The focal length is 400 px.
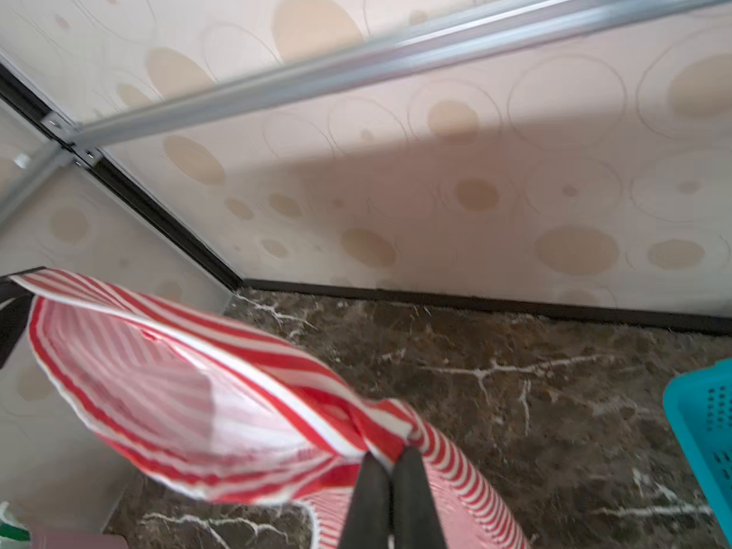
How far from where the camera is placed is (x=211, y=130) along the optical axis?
0.576 meters

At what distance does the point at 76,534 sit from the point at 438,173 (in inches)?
29.22

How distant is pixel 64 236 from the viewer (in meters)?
0.724

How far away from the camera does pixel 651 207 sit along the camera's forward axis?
413 mm

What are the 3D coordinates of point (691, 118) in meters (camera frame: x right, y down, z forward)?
(0.289, -0.129, 0.321)

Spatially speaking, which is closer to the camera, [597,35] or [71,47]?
[597,35]

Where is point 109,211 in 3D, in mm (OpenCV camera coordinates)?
(-481, -116, 777)

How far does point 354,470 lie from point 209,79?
1.636ft

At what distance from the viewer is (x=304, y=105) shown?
47.3 centimetres

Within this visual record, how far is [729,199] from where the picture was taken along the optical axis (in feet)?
1.217

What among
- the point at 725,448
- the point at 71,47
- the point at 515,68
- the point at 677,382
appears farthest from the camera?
the point at 71,47

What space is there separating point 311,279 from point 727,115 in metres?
0.724

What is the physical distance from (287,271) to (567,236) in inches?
23.15

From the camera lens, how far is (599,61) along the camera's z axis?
312 mm

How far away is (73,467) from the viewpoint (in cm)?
76.5

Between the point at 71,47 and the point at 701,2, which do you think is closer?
the point at 701,2

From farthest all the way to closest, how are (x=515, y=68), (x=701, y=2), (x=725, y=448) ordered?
(x=725, y=448) > (x=515, y=68) > (x=701, y=2)

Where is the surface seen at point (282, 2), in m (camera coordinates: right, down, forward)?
(-0.079, -0.244, 0.368)

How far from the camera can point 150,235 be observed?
847mm

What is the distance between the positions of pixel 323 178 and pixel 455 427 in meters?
0.385

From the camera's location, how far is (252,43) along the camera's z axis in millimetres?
418

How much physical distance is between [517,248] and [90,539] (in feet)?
2.541

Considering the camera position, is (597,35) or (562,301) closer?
(597,35)
